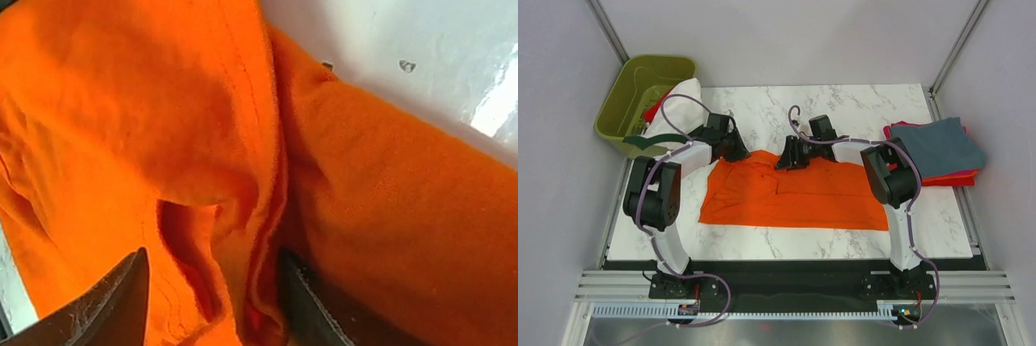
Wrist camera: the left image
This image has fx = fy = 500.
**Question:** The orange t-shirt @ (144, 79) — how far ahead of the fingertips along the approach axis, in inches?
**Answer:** approx. 1.5 inches

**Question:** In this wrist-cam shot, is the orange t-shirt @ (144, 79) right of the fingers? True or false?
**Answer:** false

